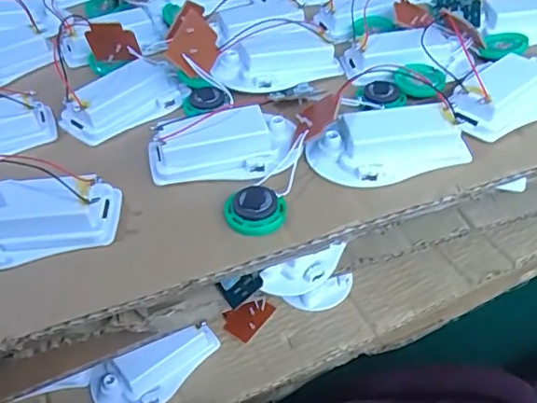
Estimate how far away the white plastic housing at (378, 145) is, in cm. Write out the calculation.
Edge pixels: (305, 158), (463, 138)
Real size ≈ 7.9 cm
Size in the image = √((463 - 305)² + (158 - 138)²) = 159 px
Focal length ≈ 540 px
Depth = focal length × real size / size in the image = 540 × 7.9 / 159 = 26.8 cm
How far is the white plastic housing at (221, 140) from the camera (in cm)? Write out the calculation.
Edge pixels: (148, 147), (293, 136)
Real size ≈ 7.5 cm
Size in the image = √((293 - 148)² + (147 - 136)²) = 145 px
Depth = focal length × real size / size in the image = 540 × 7.5 / 145 = 27.9 cm
